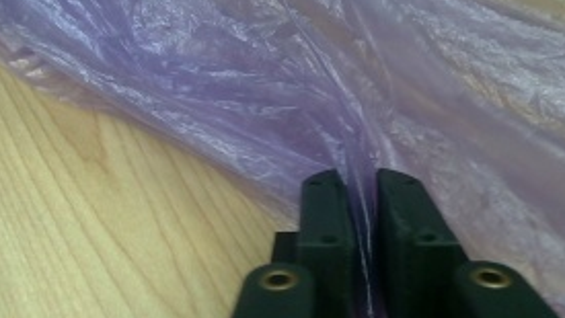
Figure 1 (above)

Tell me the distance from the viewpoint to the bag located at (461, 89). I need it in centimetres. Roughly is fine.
12

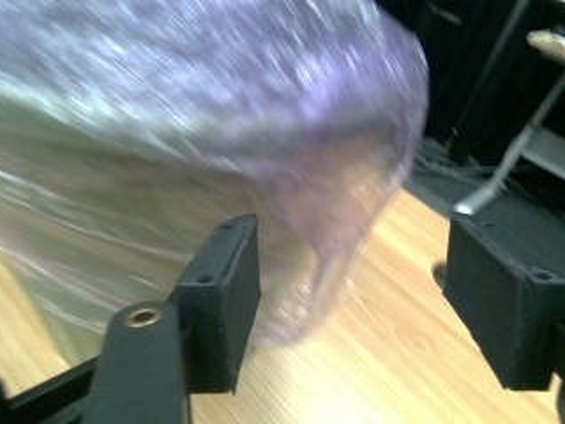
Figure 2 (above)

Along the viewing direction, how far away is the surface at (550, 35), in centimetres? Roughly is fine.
118

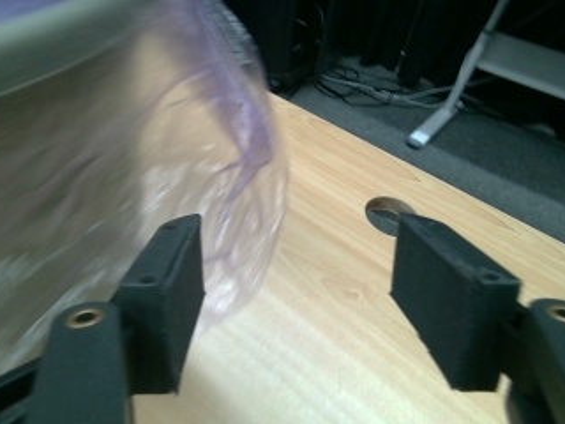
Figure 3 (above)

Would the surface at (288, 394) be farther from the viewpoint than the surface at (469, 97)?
Nope

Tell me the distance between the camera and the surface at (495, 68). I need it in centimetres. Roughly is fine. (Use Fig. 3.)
162

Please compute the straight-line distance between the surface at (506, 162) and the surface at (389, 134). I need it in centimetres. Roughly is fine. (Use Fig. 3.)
49

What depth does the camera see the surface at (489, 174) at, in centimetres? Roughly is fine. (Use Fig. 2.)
189

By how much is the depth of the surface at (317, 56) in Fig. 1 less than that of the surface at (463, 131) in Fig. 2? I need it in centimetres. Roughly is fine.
180

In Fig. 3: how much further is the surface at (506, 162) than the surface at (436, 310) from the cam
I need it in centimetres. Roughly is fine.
154

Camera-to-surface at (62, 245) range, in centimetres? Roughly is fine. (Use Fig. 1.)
12

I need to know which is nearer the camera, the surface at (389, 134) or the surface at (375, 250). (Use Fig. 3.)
surface at (375, 250)

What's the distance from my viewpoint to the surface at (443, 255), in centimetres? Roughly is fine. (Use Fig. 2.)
39

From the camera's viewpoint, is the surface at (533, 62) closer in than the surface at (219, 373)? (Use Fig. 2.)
Nope

